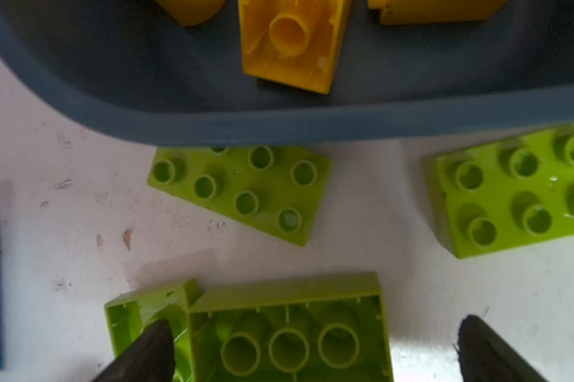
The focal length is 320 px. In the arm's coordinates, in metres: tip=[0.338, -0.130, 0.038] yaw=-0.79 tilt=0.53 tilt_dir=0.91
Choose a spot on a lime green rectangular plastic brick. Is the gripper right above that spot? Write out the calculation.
Lime green rectangular plastic brick: pixel (287, 348)
Going straight down, the gripper lands at: (310, 330)
Error right in the picture ≈ -0.007 m
Error up in the picture ≈ -0.007 m
Picture right, in the arm's axes = (cos(yaw), sin(yaw)) = (cos(-0.79), sin(-0.79)) = (0.704, -0.710)
Picture up, in the arm's axes = (-sin(yaw), cos(yaw)) = (0.710, 0.704)
Move = error right · picture right + error up · picture up = -0.007 · (0.704, -0.710) + (-0.007) · (0.710, 0.704) = (-0.010, 0.000) m
Target = tip + move = (0.338, -0.130) + (-0.010, 0.000) = (0.328, -0.130) m
Length of the move = √((-0.010)² + 0.000²) = 0.010 m
Lined up (within 0.02 m)? 0.010 < 0.02, so yes
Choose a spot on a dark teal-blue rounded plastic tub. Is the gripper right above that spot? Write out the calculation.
Dark teal-blue rounded plastic tub: pixel (195, 119)
Going straight down, the gripper lands at: (310, 330)
Error right in the picture ≈ -0.017 m
Error up in the picture ≈ 0.055 m
Picture right, in the arm's axes = (cos(yaw), sin(yaw)) = (cos(-0.79), sin(-0.79)) = (0.704, -0.710)
Picture up, in the arm's axes = (-sin(yaw), cos(yaw)) = (0.710, 0.704)
Move = error right · picture right + error up · picture up = -0.017 · (0.704, -0.710) + 0.055 · (0.710, 0.704) = (0.027, 0.051) m
Target = tip + move = (0.338, -0.130) + (0.027, 0.051) = (0.365, -0.079) m
Length of the move = √(0.027² + 0.051²) = 0.058 m
Lined up (within 0.02 m)? 0.058 ≥ 0.02, so no
